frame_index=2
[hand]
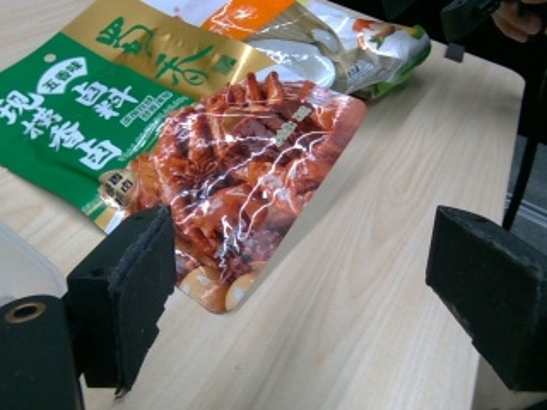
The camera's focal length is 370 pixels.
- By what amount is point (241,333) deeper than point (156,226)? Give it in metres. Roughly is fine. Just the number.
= 0.08
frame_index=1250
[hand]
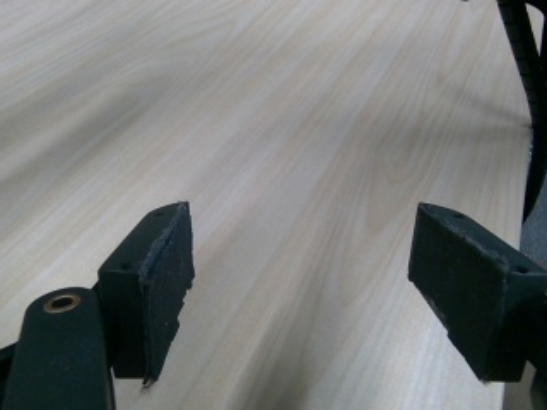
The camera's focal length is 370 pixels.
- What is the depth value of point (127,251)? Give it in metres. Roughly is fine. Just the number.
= 0.07
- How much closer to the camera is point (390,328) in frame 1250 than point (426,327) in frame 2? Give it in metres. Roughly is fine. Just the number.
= 0.04
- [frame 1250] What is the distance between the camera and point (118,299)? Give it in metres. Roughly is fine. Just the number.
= 0.07
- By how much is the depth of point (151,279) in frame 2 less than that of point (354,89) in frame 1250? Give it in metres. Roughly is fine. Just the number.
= 0.18
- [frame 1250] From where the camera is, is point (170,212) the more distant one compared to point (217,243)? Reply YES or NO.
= NO.
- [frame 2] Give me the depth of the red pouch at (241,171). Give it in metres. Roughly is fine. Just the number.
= 0.21
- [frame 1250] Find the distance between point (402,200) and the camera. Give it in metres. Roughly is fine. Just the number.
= 0.20
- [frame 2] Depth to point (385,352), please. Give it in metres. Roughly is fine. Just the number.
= 0.18
